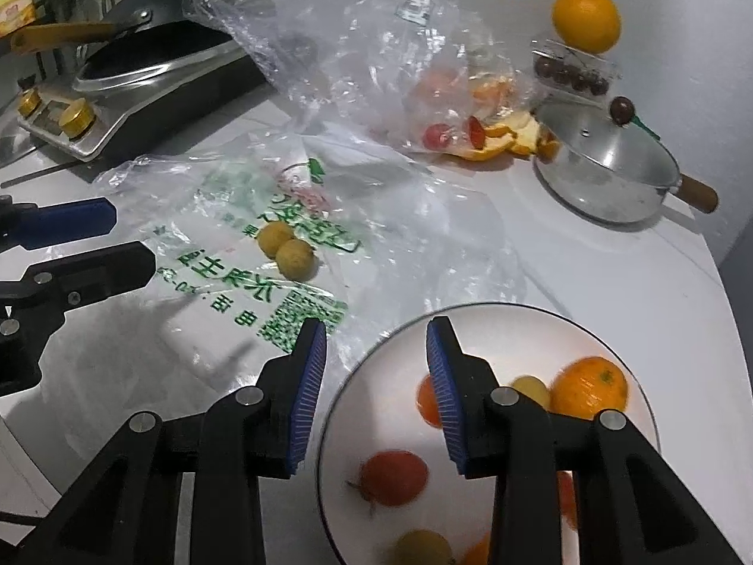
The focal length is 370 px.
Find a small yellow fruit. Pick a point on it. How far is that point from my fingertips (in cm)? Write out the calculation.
Where the fingertips would meet: pixel (378, 331), depth ~ 12.9 cm
Small yellow fruit: pixel (277, 232), depth ~ 24.8 cm
Ahead = object depth - fingertip depth = 24.8 - 12.9 = 11.9 cm
Right of the fingertips ~ -6.9 cm
Down from the fingertips ~ -3.5 cm
Total distance = sqrt(ahead**2 + right**2 + down**2) = sqrt(11.9**2 + (-6.9)**2 + (-3.5)**2) = 14.2 cm
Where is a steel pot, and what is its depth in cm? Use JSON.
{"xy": [610, 170], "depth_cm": 26.3}
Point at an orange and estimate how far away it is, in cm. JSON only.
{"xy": [594, 385], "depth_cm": 14.4}
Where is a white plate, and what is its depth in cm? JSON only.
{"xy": [372, 414], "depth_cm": 16.1}
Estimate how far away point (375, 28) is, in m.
0.308
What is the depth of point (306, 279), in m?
0.244
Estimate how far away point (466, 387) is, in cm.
8.4
